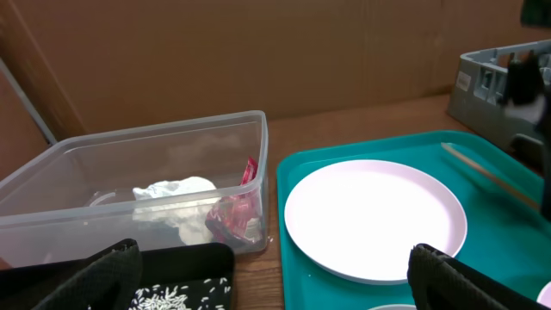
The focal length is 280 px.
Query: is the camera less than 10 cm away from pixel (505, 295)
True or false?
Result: True
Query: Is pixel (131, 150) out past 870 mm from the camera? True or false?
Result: False
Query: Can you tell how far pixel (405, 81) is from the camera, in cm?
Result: 58.0
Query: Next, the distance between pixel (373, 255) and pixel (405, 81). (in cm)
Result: 43.4
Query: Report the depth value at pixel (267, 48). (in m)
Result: 0.546
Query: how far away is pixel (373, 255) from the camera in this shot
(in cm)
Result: 27.3
